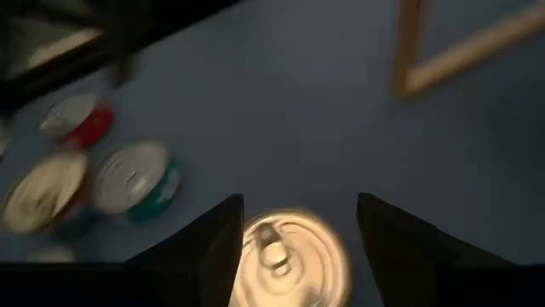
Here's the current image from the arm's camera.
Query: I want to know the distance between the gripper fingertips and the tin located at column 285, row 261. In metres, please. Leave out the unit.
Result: 0.086
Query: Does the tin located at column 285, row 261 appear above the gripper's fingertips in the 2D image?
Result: no
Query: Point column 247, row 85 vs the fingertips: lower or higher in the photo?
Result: higher
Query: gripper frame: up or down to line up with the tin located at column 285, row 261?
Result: down
